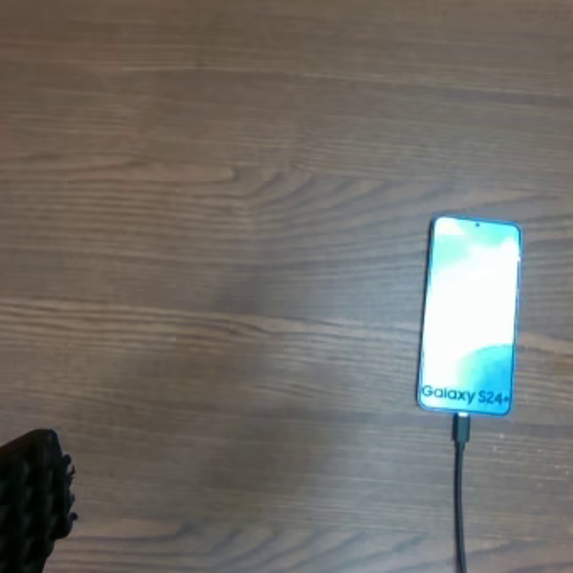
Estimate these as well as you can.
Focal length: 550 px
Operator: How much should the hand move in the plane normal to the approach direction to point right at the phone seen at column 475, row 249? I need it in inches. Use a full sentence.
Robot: To center the phone seen at column 475, row 249 on the tool axis, the gripper moves 4.4in to the right and 4.4in down.
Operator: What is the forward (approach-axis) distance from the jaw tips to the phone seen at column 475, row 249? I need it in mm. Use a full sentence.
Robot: The axial distance from the jaws to the phone seen at column 475, row 249 is 344mm.
